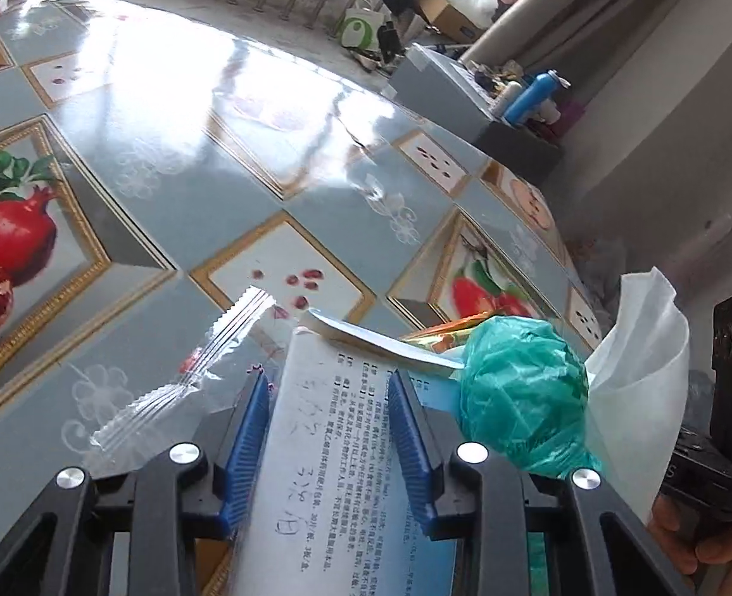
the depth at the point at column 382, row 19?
1.700 meters
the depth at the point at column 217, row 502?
0.068 meters
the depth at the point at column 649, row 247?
1.439 meters
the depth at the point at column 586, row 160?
1.220 meters
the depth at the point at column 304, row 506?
0.094 meters
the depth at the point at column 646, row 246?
1.453 meters
